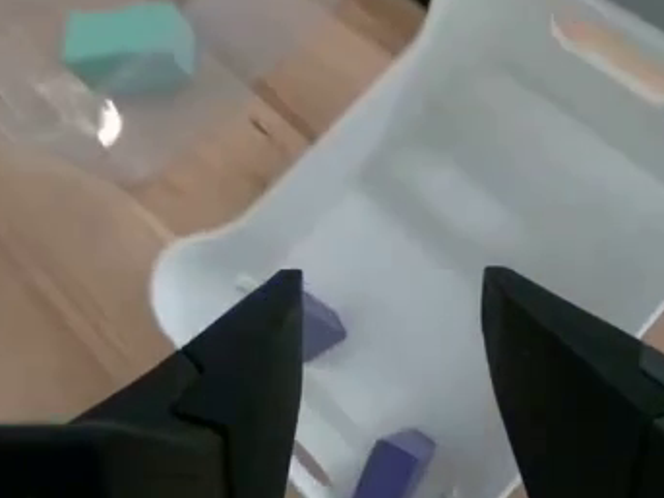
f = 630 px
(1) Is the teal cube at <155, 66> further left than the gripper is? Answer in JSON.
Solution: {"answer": true}
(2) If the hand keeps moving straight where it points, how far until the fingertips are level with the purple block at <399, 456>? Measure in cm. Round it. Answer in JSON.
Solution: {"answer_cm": 6}
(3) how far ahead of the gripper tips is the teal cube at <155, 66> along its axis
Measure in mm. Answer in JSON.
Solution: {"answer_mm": 176}
